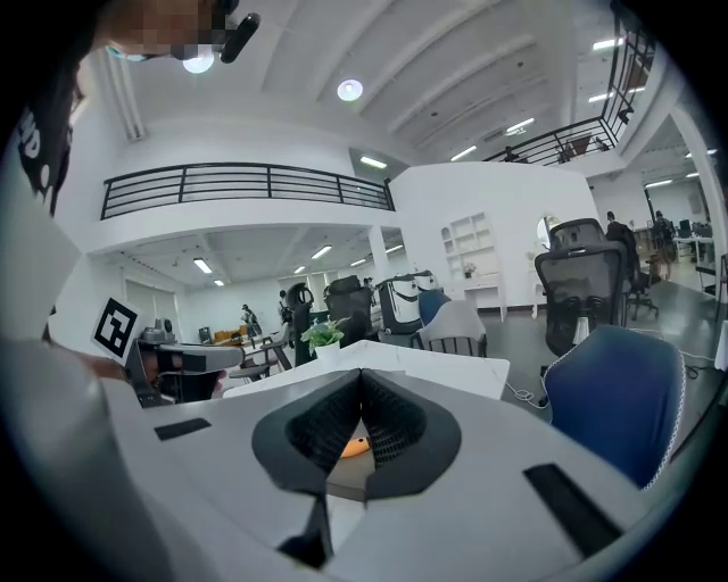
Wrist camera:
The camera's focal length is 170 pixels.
Question: Is the surface at (334, 188) more remote from the camera than the surface at (371, 127)?
Answer: nope

Question: The surface at (371, 127) is how far from the surface at (363, 149)? A rough figure will do. Reply in plain English.
Answer: Looks like 0.9 metres.

Question: Need to know if the surface at (263, 221) is further from the camera than the surface at (363, 149).
Answer: nope

Question: So how far away from us is the surface at (436, 188) in this picture? A rough figure will do. Reply in plain English.
Answer: Maybe 3.2 metres.

Question: How far is it from the surface at (263, 221) over to the surface at (334, 188)? A rough figure will do. Reply in plain English.
Answer: 1.8 metres or so.

Question: Tell me the distance between the camera and the surface at (250, 300). A rough figure will do. Reply in plain English.
Answer: Somewhere near 5.6 metres.

